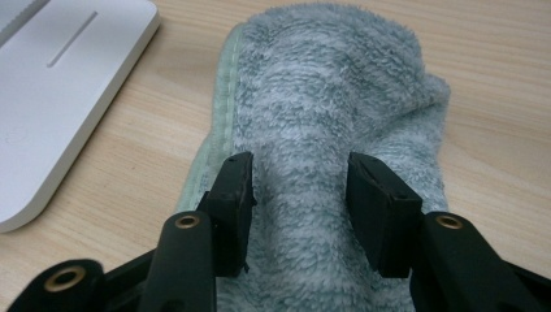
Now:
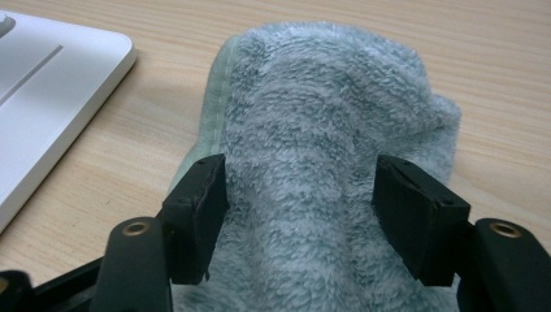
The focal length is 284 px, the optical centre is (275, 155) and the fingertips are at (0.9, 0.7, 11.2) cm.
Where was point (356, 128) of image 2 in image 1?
[354, 106]
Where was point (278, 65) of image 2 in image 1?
[281, 47]
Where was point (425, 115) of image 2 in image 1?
[419, 94]
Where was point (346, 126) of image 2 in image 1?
[346, 104]
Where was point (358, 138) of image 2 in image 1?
[355, 116]
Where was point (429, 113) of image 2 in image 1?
[423, 93]
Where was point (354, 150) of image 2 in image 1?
[352, 127]
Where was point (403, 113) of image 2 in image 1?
[399, 93]
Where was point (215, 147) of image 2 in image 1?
[227, 130]
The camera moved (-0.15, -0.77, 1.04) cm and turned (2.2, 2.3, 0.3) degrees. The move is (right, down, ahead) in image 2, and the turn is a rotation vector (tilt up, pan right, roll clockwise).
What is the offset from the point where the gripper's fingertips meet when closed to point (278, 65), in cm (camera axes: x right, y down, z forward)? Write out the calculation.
Match in image 1: (281, 47)
Lens distortion: small
Without the rotation = (281, 47) rotated by (-2.2, -2.3, -0.3) degrees = (269, 59)
Shift in x = 269 − 278 = -9 px, too small to triangulate
Depth by eye ≈ 10.1 cm
Right of the camera = (x − centre x) × depth / focal length = (278 − 275) × 10.1 / 284 = 0.1 cm
Down from the camera = (y − centre y) × depth / focal length = (65 − 155) × 10.1 / 284 = -3.2 cm
Offset = (right, down, depth) − fingertips = (0.1, -3.2, 10.1) − (0.9, 0.7, 11.2) = (-0.8, -3.9, -1.1) cm
Between the fingers? no
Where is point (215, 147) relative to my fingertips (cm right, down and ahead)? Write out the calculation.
Match in image 1: (227, 130)
Lens distortion: small
Without the rotation = (227, 130) rotated by (-2.2, -2.3, -0.3) degrees = (215, 141)
Shift in y = 141 − 147 = -6 px, too small to triangulate
Depth by eye ≈ 11.2 cm
Right of the camera = (x − centre x) × depth / focal length = (215 − 275) × 11.2 / 284 = -2.4 cm
Down from the camera = (y − centre y) × depth / focal length = (147 − 155) × 11.2 / 284 = -0.3 cm
Offset = (right, down, depth) − fingertips = (-2.4, -0.3, 11.2) − (0.9, 0.7, 11.2) = (-3.3, -1.0, 0.0) cm
Between the fingers? maybe
